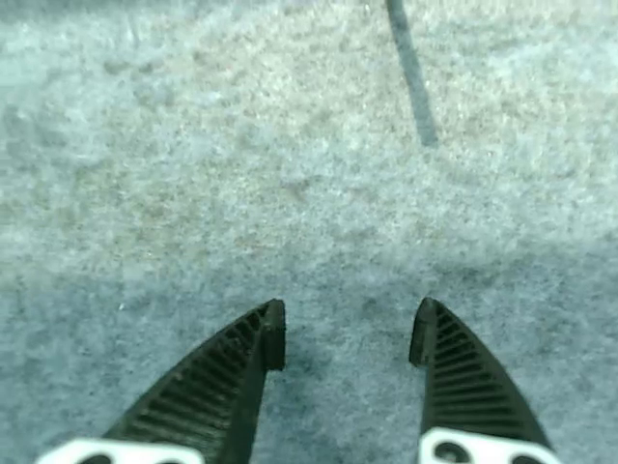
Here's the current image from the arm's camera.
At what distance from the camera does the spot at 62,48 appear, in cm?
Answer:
13.3 cm
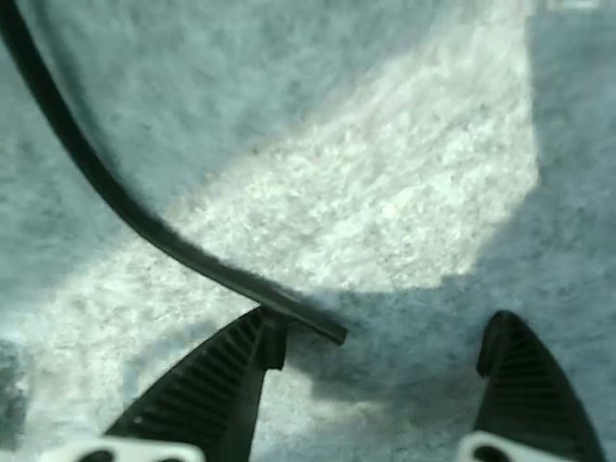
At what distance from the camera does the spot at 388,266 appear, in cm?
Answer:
10.4 cm
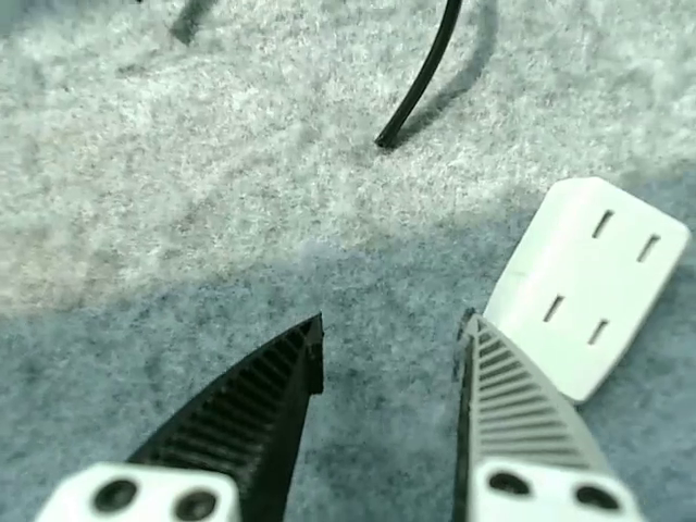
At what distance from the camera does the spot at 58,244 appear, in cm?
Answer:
13.1 cm
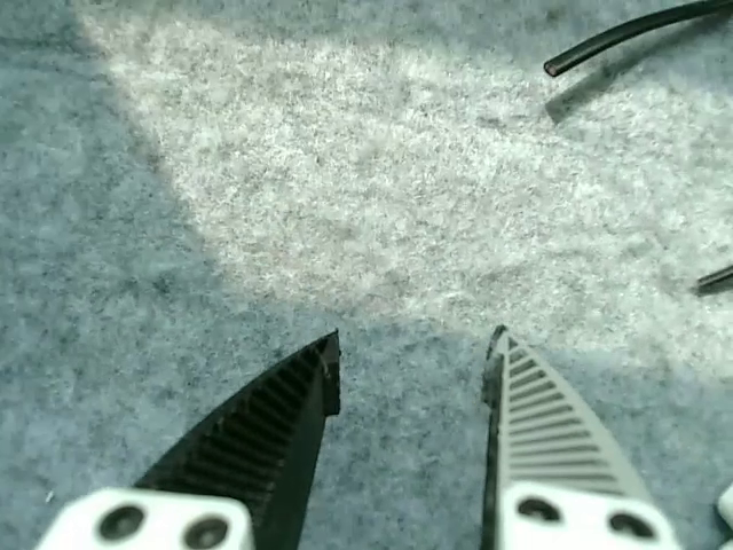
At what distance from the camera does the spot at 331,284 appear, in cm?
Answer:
13.8 cm
